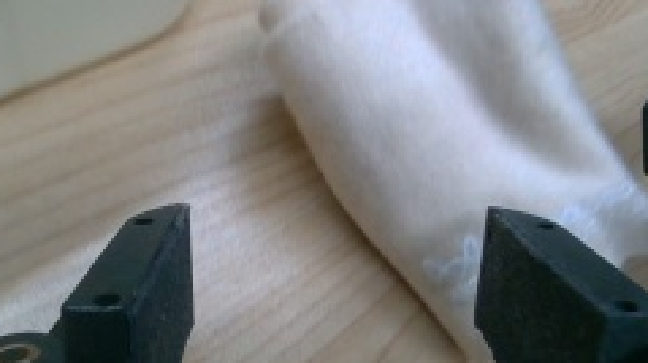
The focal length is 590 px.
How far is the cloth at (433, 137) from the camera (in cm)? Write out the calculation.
Real size ≈ 5.0 cm
Endpoints: (335, 193), (565, 64)
Apparent size = √((565 - 335)² + (193 - 64)²) = 264 px
Distance from the camera = focal length × real size / apparent size = 590 × 5.0 / 264 = 11.2 cm
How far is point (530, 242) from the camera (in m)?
0.08
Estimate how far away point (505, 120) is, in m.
0.10
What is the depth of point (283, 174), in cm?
14.0
